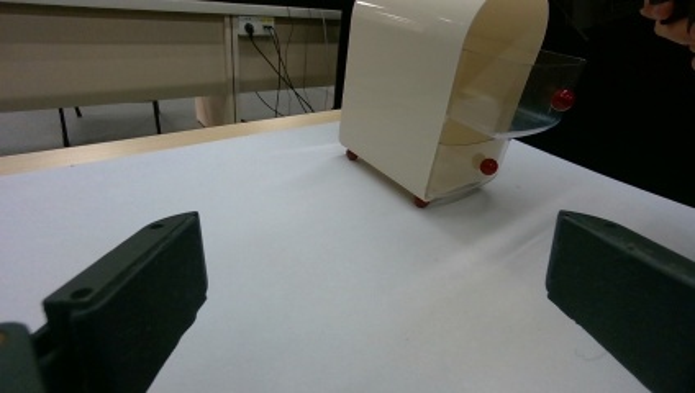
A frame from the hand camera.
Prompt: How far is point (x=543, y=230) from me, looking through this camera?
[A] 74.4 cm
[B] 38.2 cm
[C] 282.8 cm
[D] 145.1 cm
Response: [B] 38.2 cm

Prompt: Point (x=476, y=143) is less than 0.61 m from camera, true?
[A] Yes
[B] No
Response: [A] Yes

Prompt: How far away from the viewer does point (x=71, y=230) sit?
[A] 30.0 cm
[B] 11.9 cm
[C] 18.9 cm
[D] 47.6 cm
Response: [A] 30.0 cm

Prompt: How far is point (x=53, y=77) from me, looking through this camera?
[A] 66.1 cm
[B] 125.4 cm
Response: [B] 125.4 cm

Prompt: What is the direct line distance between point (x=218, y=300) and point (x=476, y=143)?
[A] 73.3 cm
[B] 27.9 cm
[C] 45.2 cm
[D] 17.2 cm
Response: [B] 27.9 cm

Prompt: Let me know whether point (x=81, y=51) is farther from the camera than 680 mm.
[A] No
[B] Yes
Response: [B] Yes

